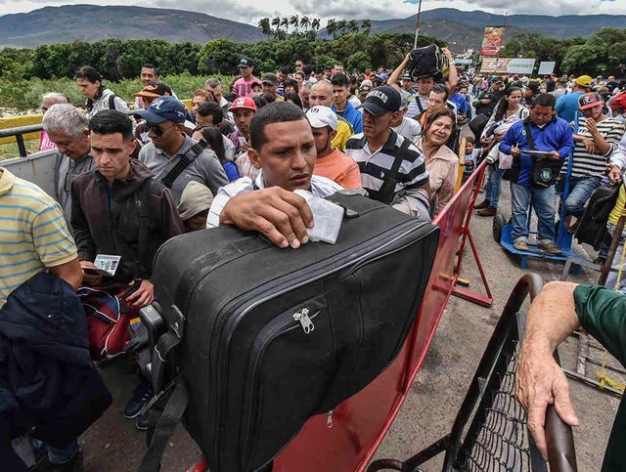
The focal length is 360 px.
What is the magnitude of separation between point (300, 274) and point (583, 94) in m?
9.09

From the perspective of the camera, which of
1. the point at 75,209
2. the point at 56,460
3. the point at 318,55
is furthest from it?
the point at 318,55

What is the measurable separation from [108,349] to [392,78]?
14.7 ft

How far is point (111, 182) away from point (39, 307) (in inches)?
38.7

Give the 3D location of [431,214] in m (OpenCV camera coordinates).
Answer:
(1.21, -0.22, 3.68)

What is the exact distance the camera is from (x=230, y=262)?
95cm

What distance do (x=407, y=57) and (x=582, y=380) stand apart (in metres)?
4.19

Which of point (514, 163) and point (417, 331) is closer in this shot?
point (417, 331)

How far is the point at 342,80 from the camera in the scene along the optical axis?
5.62 meters

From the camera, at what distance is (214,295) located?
0.89 meters

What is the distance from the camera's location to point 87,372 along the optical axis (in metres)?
2.01

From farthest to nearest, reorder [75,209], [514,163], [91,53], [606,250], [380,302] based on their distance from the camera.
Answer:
[91,53] → [514,163] → [606,250] → [75,209] → [380,302]

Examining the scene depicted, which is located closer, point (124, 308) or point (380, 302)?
point (380, 302)

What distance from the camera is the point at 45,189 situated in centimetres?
356

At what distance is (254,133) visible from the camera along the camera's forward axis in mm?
1694

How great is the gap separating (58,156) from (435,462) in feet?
13.0

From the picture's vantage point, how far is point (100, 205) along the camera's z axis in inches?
95.7

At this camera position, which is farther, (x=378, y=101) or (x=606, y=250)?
(x=606, y=250)

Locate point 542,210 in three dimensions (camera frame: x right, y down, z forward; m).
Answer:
(3.26, -0.36, 5.12)

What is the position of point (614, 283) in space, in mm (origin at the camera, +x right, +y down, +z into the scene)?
(3002, 477, 3586)

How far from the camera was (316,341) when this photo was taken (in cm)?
97

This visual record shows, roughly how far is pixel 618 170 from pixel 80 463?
5475 mm

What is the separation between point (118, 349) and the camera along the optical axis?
2275 mm
